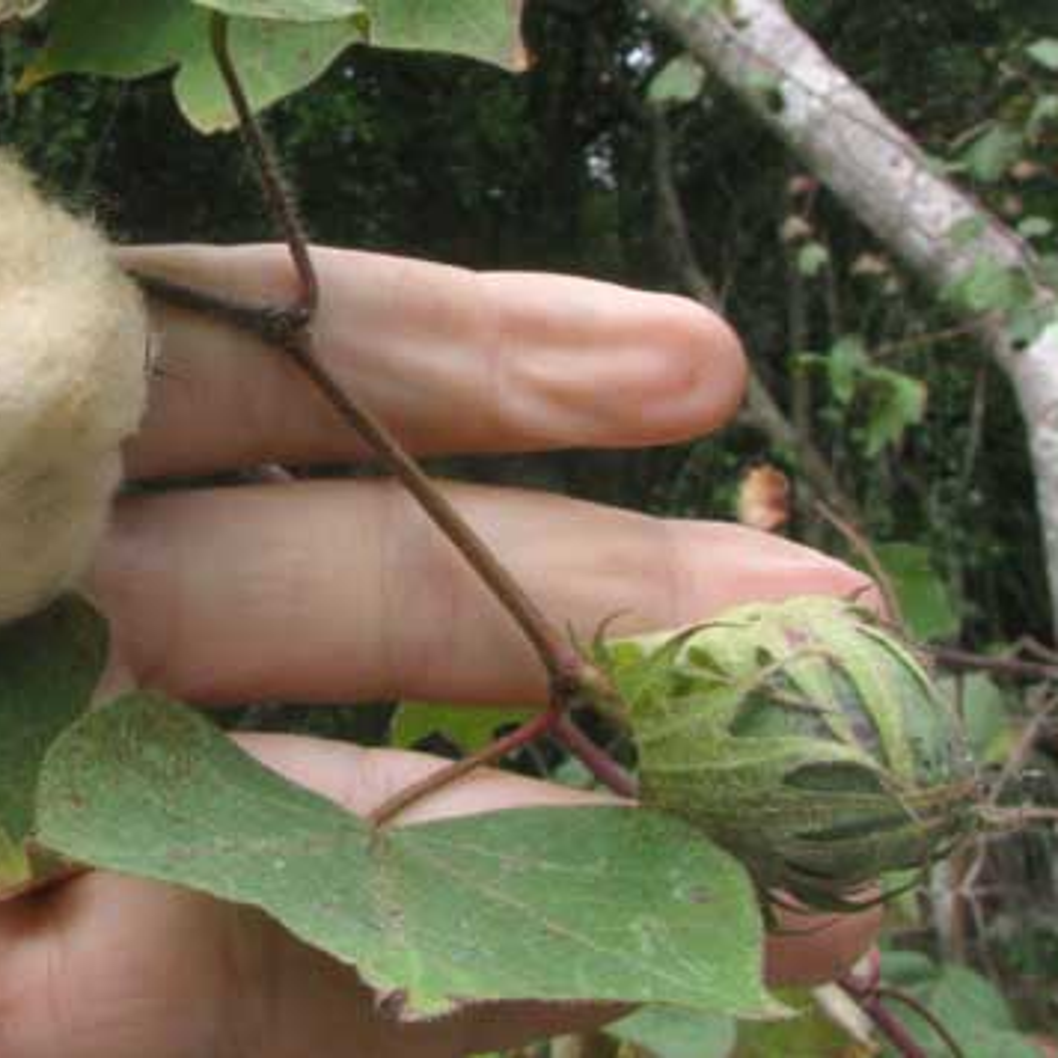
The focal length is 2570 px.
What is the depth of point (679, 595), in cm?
28.7
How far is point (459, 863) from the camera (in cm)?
22.7
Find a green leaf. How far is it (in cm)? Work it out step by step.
Location: (414, 875)
Endpoints: (40, 780), (759, 958)
Size in the image = sqrt((759 - 40)^2 + (958 - 780)^2) = 741 px
Real size ≈ 6.3 cm
Depth = focal length * real size / size in the image = 2570 * 6.3 / 741 = 21.9 cm
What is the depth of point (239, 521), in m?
0.29
